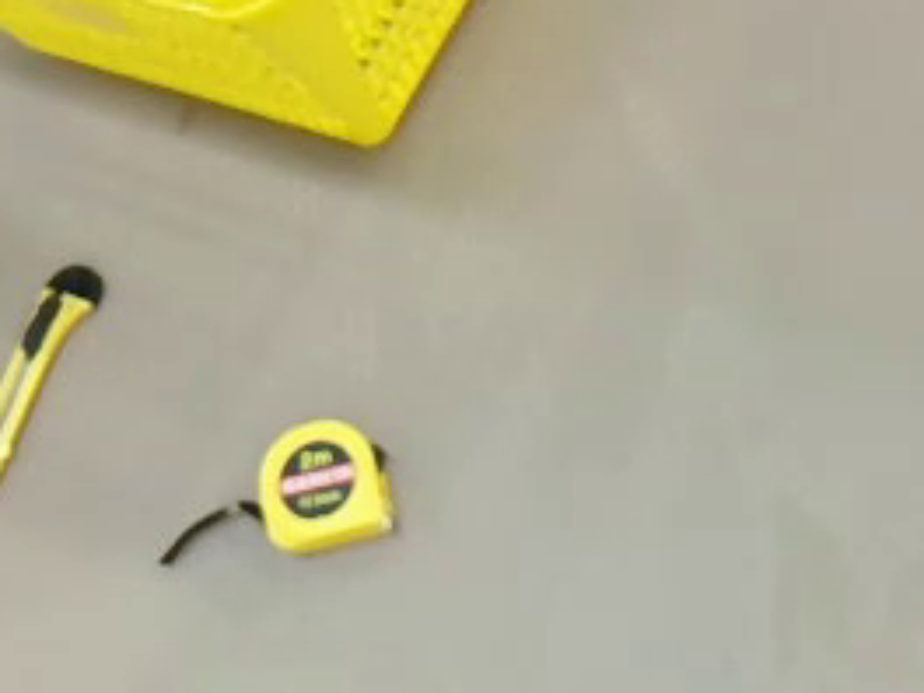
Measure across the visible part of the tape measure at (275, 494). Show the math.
Actual span: about 4.9 cm
Edge pixels: (272, 445), (279, 546)
Span in pixels = sqrt((279 - 272)^2 + (546 - 445)^2) = 101 px
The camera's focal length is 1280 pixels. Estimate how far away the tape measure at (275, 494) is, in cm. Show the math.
Depth = focal length * actual span / span in pixels = 1280 * 4.9 / 101 = 62.1 cm
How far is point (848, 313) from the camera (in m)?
0.570
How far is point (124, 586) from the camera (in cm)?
62.6
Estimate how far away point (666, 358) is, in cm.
58.6
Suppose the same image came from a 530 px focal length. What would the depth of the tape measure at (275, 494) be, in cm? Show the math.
Depth = focal length * actual span / span in pixels = 530 * 4.9 / 101 = 25.7 cm
